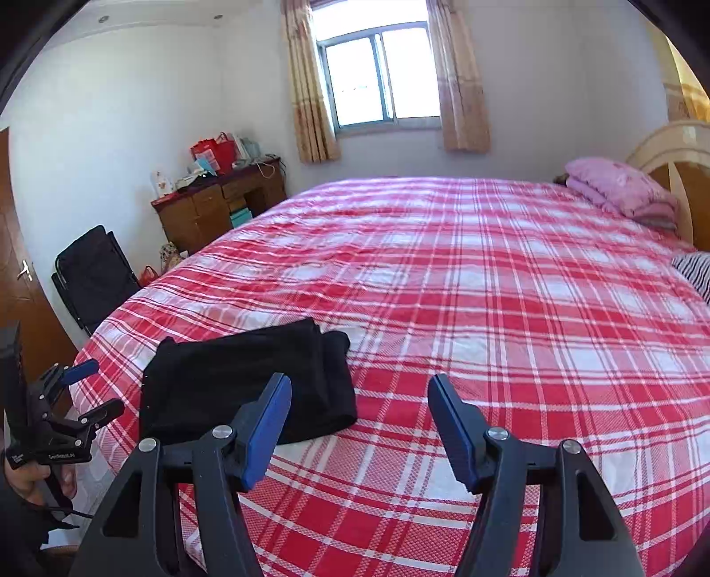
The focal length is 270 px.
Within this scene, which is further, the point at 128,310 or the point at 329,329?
the point at 128,310

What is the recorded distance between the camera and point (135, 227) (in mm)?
1587

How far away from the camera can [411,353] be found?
0.329 metres

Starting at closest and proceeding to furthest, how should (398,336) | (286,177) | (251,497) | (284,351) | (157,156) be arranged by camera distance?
(251,497) < (284,351) < (398,336) < (157,156) < (286,177)

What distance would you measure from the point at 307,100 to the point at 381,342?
241.5 cm

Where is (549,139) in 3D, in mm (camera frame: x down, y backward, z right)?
(-1282, -1415, 1482)

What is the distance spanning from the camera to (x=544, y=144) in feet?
4.777

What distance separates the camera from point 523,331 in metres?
0.320

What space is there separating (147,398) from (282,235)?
596 millimetres

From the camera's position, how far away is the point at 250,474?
6.3cm

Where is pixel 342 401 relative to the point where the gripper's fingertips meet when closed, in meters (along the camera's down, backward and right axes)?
(0.058, -0.128, -0.016)

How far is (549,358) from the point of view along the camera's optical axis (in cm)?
27.2

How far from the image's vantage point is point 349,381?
28.4 cm

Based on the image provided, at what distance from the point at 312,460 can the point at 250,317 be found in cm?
28.4

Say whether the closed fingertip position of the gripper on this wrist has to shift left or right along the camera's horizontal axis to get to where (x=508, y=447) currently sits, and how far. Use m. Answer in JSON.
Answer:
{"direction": "right", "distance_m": 0.044}

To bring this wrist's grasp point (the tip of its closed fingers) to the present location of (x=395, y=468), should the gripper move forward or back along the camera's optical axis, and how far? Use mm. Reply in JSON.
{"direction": "forward", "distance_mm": 86}

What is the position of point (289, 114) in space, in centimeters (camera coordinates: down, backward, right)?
(-181.7, -206.6, -65.0)

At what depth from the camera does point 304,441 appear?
252 millimetres

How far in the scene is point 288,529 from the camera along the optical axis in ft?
0.584

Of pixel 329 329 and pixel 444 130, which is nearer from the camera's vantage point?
pixel 329 329

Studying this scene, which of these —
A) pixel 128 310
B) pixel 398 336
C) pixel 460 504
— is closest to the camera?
pixel 460 504

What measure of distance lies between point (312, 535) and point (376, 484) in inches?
3.01

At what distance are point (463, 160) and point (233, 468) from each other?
2310 mm

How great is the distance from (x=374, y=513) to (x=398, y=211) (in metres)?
0.796

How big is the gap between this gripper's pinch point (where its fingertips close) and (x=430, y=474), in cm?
14.8

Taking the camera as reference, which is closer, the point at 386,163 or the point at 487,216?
the point at 487,216

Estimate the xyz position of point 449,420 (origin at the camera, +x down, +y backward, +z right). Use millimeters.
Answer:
(41, -86, 32)
